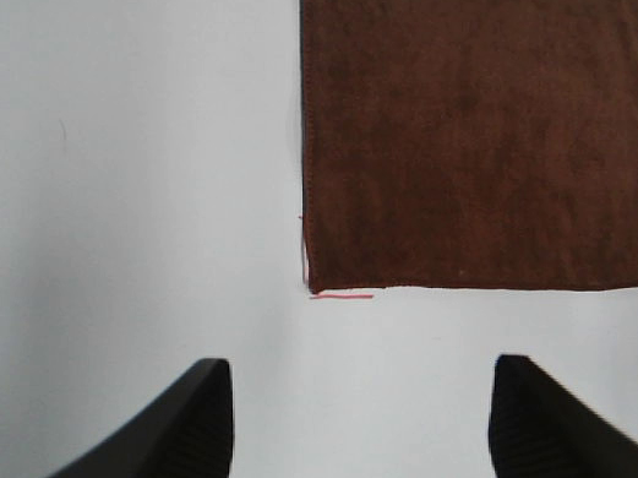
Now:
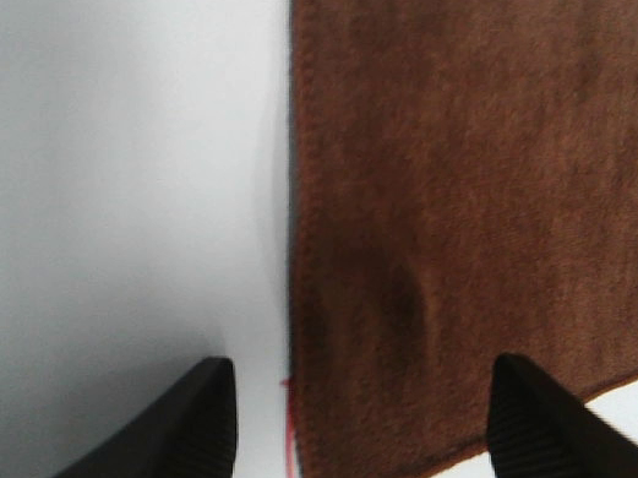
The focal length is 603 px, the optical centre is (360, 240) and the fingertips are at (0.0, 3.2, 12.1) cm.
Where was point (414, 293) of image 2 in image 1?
[366, 191]
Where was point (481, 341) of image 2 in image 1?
[410, 229]
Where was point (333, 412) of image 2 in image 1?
[324, 237]
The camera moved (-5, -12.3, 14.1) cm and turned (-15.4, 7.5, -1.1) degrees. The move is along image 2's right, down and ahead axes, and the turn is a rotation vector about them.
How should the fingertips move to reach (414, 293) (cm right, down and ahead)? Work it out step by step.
Match in image 1: (366, 191)
Lens distortion: small
Without the rotation = (366, 191) rotated by (15.4, -7.5, 1.1) degrees = (287, 18)
Parallax in y = 18 - 293 = -275 px
Pixels from centre = 18 - 240 = -222 px
Depth = (focal length * move down - pixels from centre * move ahead) / parallax = (603 * (-12.3) - (-222) * 14.1) / (-275) = (-7416.9 - (-3130.2)) / (-275) = -4286.7 / (-275) = 15.6 cm
Right of the camera = (x - centre x) * depth / focal length = (414 - 360) * 15.6 / 603 = 1.4 cm
Down from the camera = (y - centre y) * depth / focal length = (293 - 240) * 15.6 / 603 = 1.4 cm
Offset = (right, down, depth) - fingertips = (1.4, 1.4, 15.6) - (0.0, 3.2, 12.1) = (1.4, -1.8, 3.5) cm
Would closing now pinch that exact spot? no
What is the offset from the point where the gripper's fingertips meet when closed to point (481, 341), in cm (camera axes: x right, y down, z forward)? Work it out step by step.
Match in image 1: (410, 229)
Lens distortion: small
Without the rotation = (410, 229) rotated by (15.4, -7.5, 1.1) degrees = (333, 62)
Parallax in y = 62 - 341 = -279 px
Pixels from centre = 62 - 240 = -178 px
Depth = (focal length * move down - pixels from centre * move ahead) / parallax = (603 * (-12.3) - (-178) * 14.1) / (-279) = (-7416.9 - (-2509.8)) / (-279) = -4907.1 / (-279) = 17.6 cm
Right of the camera = (x - centre x) * depth / focal length = (481 - 360) * 17.6 / 603 = 3.5 cm
Down from the camera = (y - centre y) * depth / focal length = (341 - 240) * 17.6 / 603 = 2.9 cm
Offset = (right, down, depth) - fingertips = (3.5, 2.9, 17.6) - (0.0, 3.2, 12.1) = (3.5, -0.3, 5.5) cm
Would closing now pinch that exact spot? no
